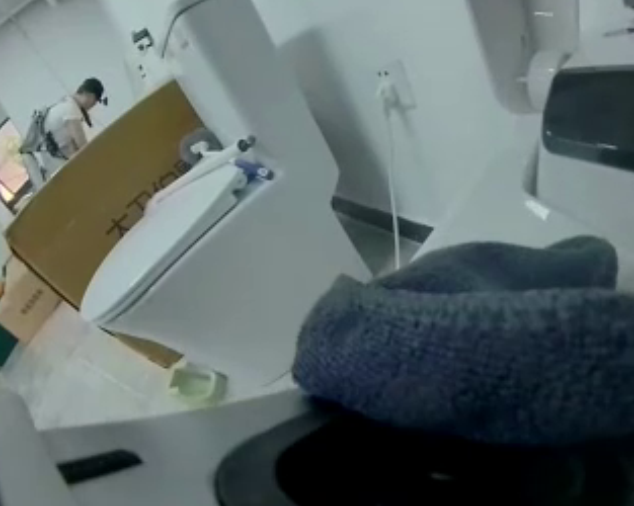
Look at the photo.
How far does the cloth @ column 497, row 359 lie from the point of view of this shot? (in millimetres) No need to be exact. 51
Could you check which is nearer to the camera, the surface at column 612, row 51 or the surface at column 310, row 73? surface at column 612, row 51
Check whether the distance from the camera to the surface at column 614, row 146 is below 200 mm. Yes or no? Yes.
